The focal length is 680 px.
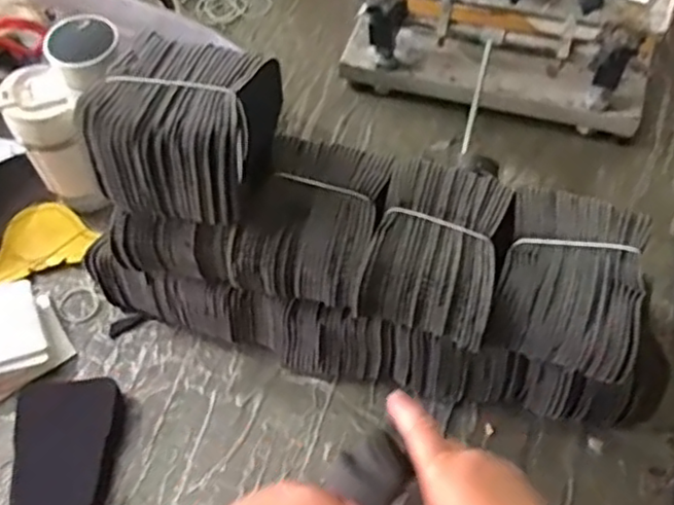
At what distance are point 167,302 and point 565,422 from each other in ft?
1.34

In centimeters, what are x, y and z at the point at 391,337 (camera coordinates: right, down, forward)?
(5.0, 7.8, 61.2)

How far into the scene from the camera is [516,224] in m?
0.57

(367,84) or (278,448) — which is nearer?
(278,448)

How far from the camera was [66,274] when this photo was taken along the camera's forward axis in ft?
2.50

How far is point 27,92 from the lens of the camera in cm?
69.7

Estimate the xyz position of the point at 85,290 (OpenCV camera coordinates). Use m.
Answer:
(-0.270, 0.043, 0.748)

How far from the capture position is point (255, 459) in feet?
2.09

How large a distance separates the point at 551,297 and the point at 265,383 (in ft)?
0.99

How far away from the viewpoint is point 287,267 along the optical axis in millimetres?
570

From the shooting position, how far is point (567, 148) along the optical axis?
82.7 cm

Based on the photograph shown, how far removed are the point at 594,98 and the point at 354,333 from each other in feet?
1.36

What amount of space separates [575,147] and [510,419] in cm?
36.3

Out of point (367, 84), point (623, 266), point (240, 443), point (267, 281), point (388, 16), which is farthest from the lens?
point (367, 84)

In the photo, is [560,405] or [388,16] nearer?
[560,405]

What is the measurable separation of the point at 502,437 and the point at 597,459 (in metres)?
0.09

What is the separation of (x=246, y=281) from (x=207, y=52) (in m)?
0.19

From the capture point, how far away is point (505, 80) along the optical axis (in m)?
0.83

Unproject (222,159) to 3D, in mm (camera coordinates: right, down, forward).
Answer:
(-83, -66, 510)

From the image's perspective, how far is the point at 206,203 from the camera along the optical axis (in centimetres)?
54.5

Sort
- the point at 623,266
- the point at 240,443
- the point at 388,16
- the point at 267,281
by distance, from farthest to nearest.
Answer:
the point at 388,16, the point at 240,443, the point at 267,281, the point at 623,266

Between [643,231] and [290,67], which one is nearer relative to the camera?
[643,231]

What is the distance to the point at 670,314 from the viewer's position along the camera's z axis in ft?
2.27
